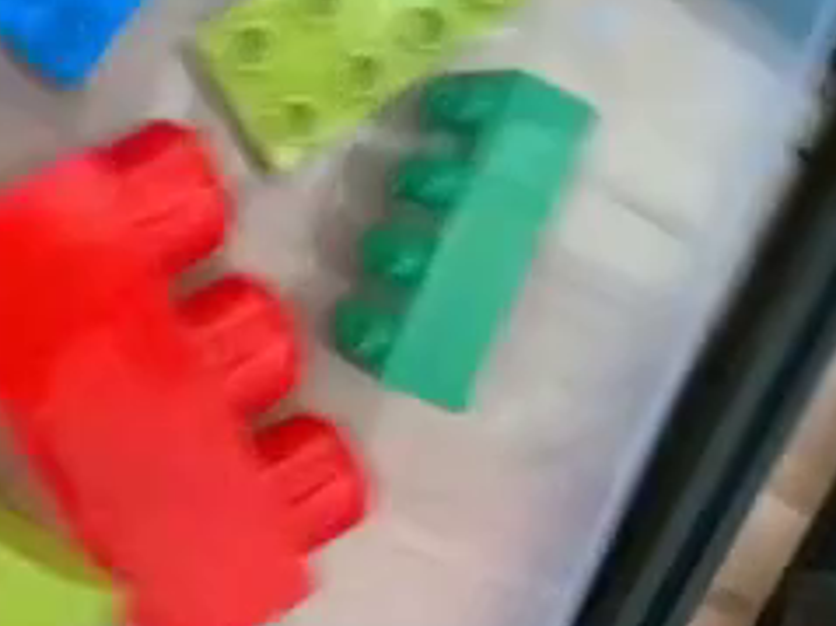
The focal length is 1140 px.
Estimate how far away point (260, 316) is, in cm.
20.8
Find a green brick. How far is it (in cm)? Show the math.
Location: (463, 218)
Edges: (400, 390), (517, 71)
Apparent size = √((517 − 400)² + (390 − 71)²) = 340 px
True size ≈ 6.4 cm
Depth = focal length × true size ÷ apparent size = 1140 × 6.4 ÷ 340 = 21.5 cm
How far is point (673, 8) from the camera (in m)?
0.244
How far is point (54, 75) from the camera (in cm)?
20.3
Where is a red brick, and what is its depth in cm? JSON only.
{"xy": [145, 431], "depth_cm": 20.4}
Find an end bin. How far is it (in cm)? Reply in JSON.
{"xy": [701, 309], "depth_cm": 27.2}
